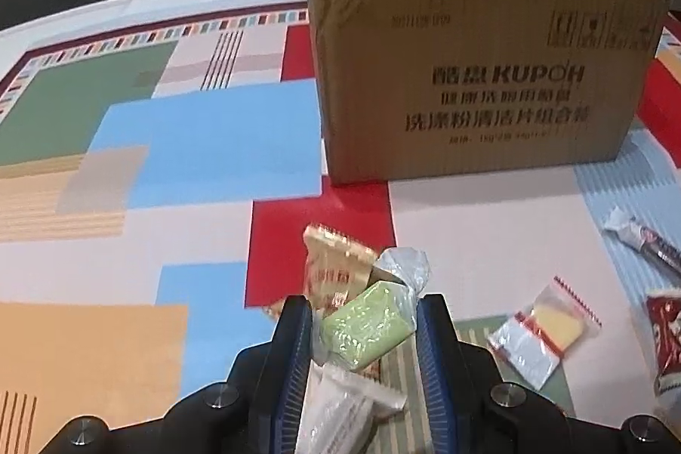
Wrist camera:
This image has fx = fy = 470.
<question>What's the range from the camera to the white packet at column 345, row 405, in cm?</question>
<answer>20.3 centimetres</answer>
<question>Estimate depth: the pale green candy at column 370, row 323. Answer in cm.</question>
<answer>11.9 centimetres</answer>
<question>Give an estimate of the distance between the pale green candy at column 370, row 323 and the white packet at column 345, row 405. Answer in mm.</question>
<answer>108 millimetres</answer>
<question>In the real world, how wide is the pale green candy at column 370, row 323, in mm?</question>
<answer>22 millimetres</answer>
